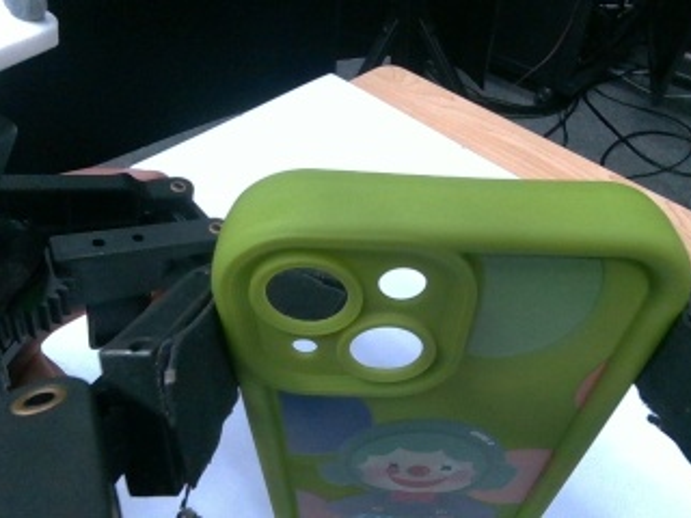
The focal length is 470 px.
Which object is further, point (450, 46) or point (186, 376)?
point (450, 46)

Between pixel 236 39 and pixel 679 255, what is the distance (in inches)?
44.53

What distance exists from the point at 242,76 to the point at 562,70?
3.236ft

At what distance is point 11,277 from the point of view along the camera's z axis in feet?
0.40

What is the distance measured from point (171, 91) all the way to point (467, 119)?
2.203 feet

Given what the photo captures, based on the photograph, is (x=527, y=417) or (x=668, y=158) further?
(x=668, y=158)

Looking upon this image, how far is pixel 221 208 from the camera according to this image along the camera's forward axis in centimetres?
41.0

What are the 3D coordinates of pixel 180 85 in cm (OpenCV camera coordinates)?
(-32.8, -34.9, 96.7)

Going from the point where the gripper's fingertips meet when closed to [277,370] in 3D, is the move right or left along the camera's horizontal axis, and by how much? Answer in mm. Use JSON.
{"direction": "left", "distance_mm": 30}

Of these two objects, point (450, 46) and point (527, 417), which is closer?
point (527, 417)

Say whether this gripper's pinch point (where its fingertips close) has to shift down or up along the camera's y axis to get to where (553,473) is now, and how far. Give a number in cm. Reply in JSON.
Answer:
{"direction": "down", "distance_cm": 4.3}

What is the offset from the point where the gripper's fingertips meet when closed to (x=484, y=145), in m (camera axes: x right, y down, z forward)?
(0.128, -0.125, 0.371)

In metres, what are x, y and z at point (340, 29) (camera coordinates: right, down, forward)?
(-0.014, -0.684, 1.394)

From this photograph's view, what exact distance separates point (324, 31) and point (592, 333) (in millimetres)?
1383

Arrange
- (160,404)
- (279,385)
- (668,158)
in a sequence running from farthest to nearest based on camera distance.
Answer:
(668,158)
(279,385)
(160,404)

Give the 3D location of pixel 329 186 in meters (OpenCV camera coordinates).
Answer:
(-0.002, -0.011, 0.072)

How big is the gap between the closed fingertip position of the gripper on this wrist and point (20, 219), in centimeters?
11.0

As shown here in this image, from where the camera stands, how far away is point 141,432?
6.6cm

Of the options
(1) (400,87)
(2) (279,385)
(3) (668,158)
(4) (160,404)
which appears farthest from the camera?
(3) (668,158)

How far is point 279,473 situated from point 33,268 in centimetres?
8.0

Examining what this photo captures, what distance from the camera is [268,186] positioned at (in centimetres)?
7.3

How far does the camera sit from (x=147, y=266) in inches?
5.42

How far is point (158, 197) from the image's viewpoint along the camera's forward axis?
0.529 ft

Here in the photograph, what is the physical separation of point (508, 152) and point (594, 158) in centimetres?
113.8

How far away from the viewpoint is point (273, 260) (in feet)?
0.23

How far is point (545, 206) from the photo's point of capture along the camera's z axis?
6.7 centimetres

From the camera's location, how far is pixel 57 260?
0.405 ft
